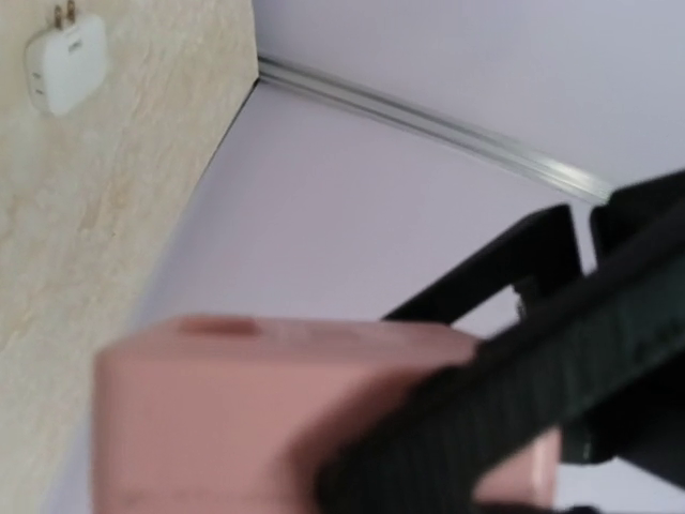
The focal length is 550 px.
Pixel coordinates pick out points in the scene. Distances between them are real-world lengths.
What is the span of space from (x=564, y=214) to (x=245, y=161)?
2.230 feet

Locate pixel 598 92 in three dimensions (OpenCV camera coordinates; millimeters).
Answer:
(319, -201, 613)

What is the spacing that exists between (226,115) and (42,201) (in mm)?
354

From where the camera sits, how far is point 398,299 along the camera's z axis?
0.70 metres

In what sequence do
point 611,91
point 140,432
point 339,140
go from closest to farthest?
1. point 140,432
2. point 611,91
3. point 339,140

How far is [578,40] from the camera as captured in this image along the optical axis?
21.85 inches

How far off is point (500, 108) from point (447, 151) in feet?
0.35

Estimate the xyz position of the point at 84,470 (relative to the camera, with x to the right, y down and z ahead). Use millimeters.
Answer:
(-303, 255, 594)

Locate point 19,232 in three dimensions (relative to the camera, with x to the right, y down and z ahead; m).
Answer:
(-0.232, -0.018, 0.365)

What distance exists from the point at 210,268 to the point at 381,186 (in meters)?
0.26

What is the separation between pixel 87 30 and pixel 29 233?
0.16 meters

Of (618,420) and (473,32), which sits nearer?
(618,420)

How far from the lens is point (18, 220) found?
35.9 centimetres

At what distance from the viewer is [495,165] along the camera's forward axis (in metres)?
0.79

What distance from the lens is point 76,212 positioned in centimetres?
43.3

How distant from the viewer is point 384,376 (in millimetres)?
59

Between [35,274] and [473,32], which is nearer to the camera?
[35,274]

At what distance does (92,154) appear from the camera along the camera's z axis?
0.42 m

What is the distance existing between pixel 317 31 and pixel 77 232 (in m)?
0.43

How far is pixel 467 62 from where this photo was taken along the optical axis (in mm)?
658

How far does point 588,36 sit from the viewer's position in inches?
21.44

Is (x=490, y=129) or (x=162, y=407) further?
(x=490, y=129)

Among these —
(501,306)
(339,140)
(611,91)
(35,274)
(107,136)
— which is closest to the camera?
(35,274)
